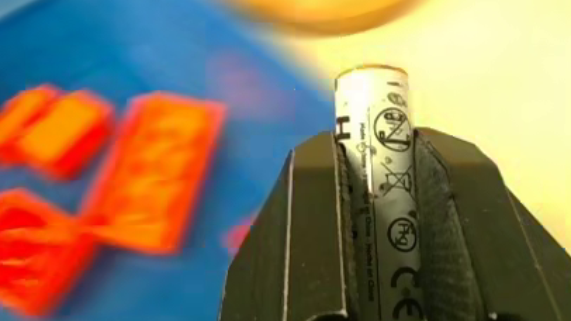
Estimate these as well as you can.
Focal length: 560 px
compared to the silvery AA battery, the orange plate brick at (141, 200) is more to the left in this shot.
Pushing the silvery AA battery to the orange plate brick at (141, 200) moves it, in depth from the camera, farther
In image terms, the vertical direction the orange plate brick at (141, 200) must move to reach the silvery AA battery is up.
